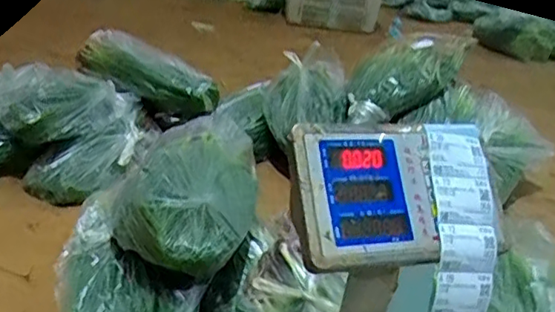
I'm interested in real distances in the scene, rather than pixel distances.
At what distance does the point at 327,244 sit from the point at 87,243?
597 millimetres

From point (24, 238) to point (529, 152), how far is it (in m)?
1.37

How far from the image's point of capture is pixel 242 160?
1.17 m

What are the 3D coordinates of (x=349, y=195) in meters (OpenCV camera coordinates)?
(0.073, 0.039, 0.580)

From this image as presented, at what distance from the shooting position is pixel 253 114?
177.9 cm

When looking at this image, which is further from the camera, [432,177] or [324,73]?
[324,73]

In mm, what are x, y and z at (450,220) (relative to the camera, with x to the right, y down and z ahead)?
(183, 68, 605)

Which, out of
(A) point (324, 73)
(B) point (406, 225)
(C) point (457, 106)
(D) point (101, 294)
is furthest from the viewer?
(A) point (324, 73)

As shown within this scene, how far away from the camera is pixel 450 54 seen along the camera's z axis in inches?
67.06

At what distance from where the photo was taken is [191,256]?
2.933 ft

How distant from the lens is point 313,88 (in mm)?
1789

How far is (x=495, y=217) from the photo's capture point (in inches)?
24.99

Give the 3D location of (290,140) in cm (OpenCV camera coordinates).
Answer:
(1.3, -1.6, 58.3)

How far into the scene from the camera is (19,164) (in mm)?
1428

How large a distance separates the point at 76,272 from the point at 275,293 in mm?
342

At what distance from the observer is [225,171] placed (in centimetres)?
108.7

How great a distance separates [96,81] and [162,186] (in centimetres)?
74.4

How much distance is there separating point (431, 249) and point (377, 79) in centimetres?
110.4

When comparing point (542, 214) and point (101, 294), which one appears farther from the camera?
point (542, 214)

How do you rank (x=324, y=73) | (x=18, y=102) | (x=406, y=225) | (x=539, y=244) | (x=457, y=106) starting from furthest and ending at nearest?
(x=324, y=73), (x=457, y=106), (x=18, y=102), (x=539, y=244), (x=406, y=225)

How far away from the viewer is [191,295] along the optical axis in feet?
3.09

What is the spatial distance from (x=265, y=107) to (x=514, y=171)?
0.76m
